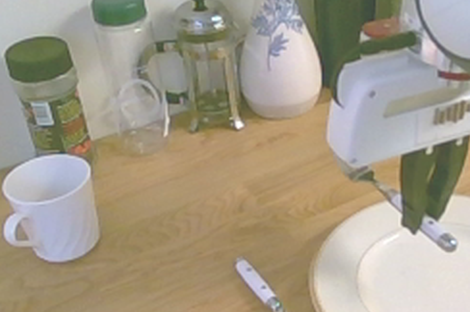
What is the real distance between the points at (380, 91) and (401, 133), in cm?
4.8
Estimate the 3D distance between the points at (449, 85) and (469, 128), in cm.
4.9
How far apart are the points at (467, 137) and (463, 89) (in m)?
0.055
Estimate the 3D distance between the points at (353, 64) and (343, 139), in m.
0.056
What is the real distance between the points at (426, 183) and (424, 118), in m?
0.075
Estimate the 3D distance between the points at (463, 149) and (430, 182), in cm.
3.8
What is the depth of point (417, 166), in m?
0.622
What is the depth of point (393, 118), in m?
0.561
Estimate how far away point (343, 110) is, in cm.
54.8
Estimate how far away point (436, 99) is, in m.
0.576
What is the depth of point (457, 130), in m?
0.604
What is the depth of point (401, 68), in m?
0.545
